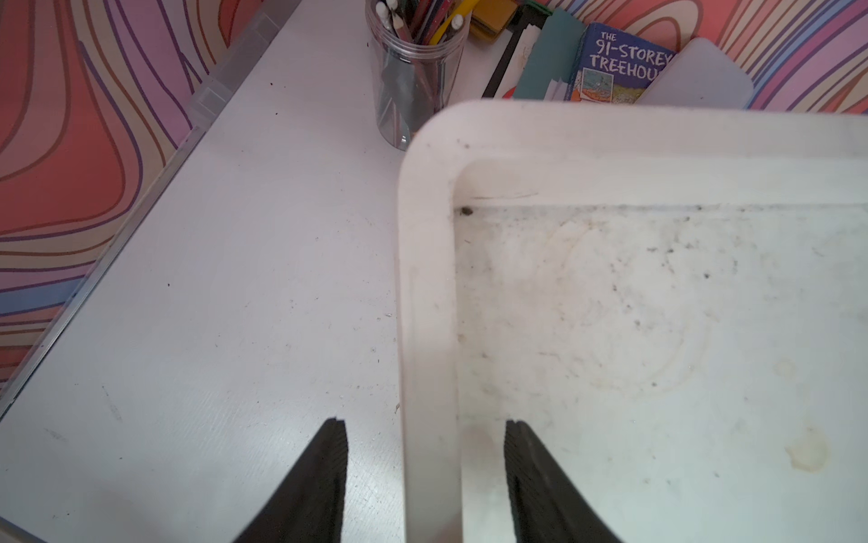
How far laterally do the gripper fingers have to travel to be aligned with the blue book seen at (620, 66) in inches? Right by 8.7 inches.
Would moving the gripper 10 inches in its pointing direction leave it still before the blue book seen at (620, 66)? Yes.
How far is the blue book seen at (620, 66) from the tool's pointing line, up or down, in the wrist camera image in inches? Up by 4.9 inches.
